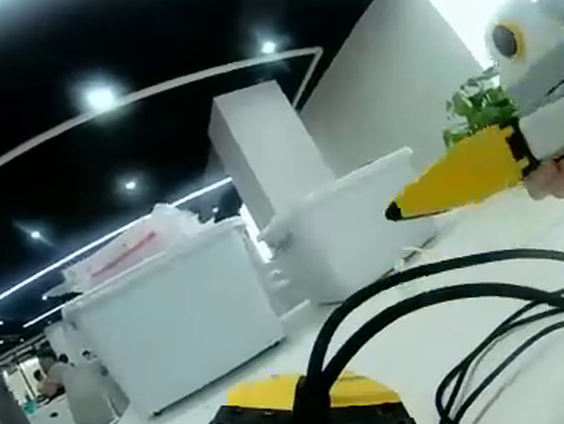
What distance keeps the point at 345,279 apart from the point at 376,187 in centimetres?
23.0

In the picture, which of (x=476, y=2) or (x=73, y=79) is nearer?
(x=476, y=2)

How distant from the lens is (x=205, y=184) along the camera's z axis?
5239mm

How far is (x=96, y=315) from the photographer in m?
0.53

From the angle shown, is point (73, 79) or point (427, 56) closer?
point (73, 79)

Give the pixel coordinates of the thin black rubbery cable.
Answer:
[550,376]

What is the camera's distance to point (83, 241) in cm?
459.9

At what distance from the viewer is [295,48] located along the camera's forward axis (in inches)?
128.04

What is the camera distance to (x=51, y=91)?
211.7 cm

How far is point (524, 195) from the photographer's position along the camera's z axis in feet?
1.87

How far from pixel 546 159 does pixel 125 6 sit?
102.91 inches

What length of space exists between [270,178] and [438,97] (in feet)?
5.73

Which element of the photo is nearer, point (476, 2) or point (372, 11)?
point (476, 2)

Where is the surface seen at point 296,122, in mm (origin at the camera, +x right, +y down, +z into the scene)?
(145, -939, 3337)

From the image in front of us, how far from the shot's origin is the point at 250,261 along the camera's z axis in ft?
2.19

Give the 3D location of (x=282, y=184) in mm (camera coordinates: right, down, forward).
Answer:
(6, -259, 3046)

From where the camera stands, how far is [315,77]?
4038mm

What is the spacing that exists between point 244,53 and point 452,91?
6.667 ft
